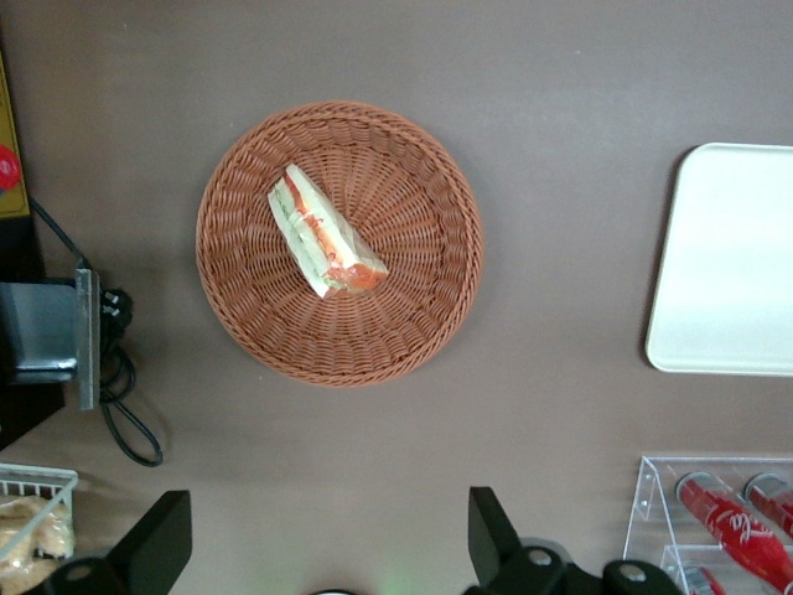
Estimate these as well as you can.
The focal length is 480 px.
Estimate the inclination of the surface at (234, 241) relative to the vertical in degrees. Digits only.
36
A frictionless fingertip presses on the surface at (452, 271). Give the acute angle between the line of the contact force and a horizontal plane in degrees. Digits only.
31
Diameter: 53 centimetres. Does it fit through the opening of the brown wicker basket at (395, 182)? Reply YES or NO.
NO
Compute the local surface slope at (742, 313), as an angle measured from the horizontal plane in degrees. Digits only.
1
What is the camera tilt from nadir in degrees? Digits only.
15
